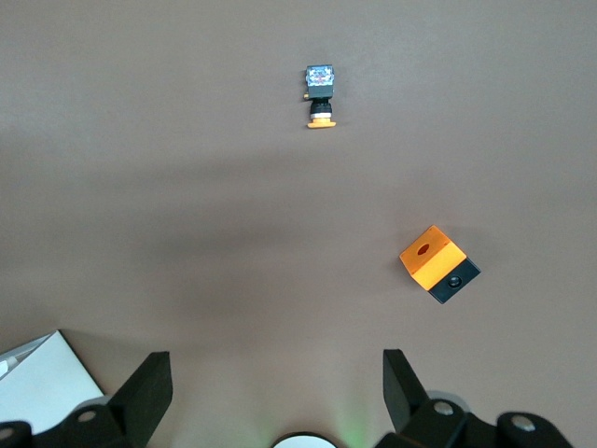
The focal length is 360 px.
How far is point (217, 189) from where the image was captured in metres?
0.54

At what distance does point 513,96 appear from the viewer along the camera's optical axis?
488mm

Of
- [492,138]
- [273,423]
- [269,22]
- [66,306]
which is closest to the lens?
[269,22]

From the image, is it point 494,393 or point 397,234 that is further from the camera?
point 494,393

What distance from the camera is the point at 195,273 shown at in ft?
1.91

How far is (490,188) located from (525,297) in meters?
0.20

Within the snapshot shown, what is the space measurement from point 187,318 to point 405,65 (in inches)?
20.20

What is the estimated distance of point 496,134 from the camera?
0.50 metres

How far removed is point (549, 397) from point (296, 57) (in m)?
0.72

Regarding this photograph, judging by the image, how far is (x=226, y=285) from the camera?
586 millimetres

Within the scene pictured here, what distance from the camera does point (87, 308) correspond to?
23.81 inches

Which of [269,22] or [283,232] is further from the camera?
[283,232]

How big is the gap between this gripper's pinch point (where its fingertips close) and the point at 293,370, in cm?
50.9

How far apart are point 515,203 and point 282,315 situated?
40.0 cm

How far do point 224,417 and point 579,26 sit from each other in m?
0.82

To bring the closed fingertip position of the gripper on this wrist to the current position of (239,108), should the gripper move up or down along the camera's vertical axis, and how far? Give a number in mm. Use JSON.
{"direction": "up", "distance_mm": 222}

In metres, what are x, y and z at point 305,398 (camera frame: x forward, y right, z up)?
(0.653, 0.009, -0.313)

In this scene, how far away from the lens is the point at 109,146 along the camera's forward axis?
0.52 meters

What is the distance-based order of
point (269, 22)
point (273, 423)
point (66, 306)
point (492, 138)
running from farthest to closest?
point (273, 423) → point (66, 306) → point (492, 138) → point (269, 22)

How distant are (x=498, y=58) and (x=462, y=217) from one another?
0.724ft

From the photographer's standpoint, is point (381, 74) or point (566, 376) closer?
point (381, 74)

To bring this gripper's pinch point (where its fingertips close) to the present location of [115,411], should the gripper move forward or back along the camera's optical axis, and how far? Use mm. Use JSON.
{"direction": "back", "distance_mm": 51}

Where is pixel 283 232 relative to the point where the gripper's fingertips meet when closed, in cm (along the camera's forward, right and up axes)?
(39.3, -1.6, 4.8)

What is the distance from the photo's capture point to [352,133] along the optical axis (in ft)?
1.67

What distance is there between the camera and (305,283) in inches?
22.92

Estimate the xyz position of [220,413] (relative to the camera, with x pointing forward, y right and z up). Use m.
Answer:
(0.668, -0.149, -0.351)

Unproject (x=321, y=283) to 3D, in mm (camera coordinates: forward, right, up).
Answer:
(581, 33, -93)
